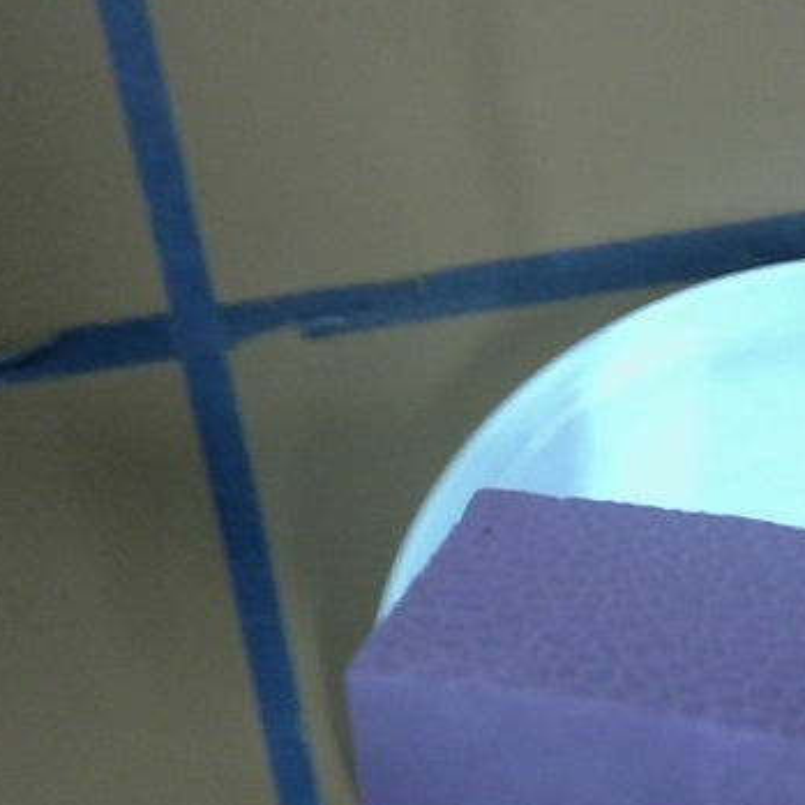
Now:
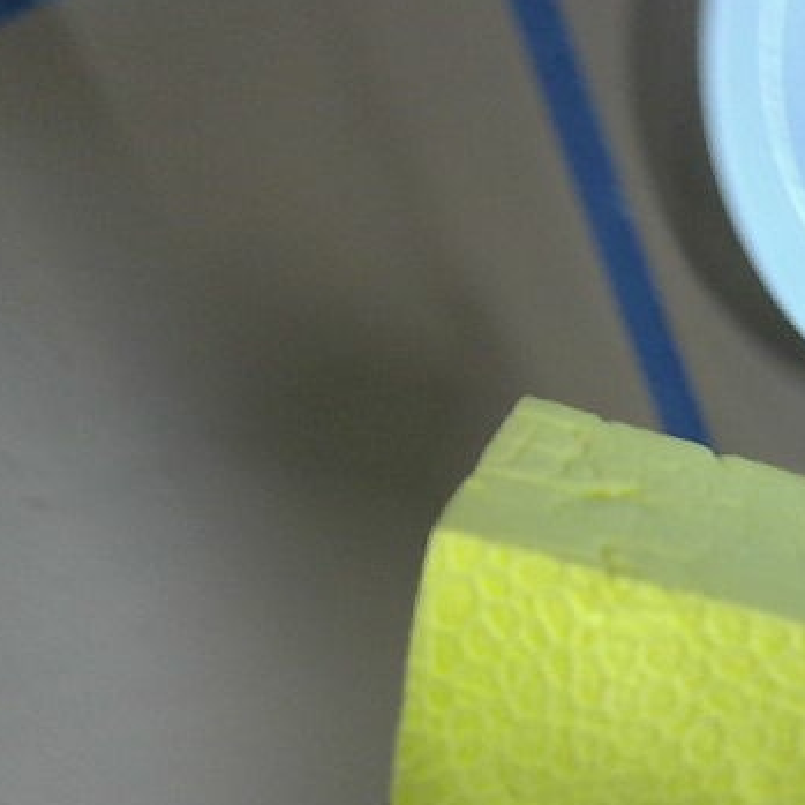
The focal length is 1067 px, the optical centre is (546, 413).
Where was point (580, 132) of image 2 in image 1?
[282, 659]
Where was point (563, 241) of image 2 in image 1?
[250, 749]
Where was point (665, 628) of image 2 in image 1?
moved
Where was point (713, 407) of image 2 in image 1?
out of view
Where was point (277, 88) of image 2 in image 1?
out of view
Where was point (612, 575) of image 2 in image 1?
moved
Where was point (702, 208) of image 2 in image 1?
hidden
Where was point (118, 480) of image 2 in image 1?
out of view
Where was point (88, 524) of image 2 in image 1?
out of view
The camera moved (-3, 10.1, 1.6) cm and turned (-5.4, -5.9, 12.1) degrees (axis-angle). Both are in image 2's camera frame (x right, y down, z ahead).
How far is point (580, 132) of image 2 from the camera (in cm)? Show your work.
Same point in image 1: (282, 659)
Lens distortion: small
Without the rotation = (282, 659) rotated by (5.4, 5.9, -12.1) degrees = (444, 589)
Shift in y = 589 - 132 = 457 px
Pixels from centre = 589 - 413 = 176 px
Depth = (focal length * move down - pixels from centre * move ahead) / shift = (1067 * 10.1 - 176 * 1.6) / 457 = (10776.7 - 281.6) / 457 = 10495.1 / 457 = 23.0 cm
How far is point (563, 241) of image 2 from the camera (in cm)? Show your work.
Same point in image 1: (250, 749)
Lens distortion: small
Without the rotation = (250, 749) rotated by (5.4, 5.9, -12.1) degrees = (433, 677)
Shift in y = 677 - 241 = 436 px
Pixels from centre = 677 - 413 = 264 px
Depth = (focal length * move down - pixels from centre * move ahead) / shift = (1067 * 10.1 - 264 * 1.6) / 436 = (10776.7 - 422.4) / 436 = 10354.3 / 436 = 23.7 cm
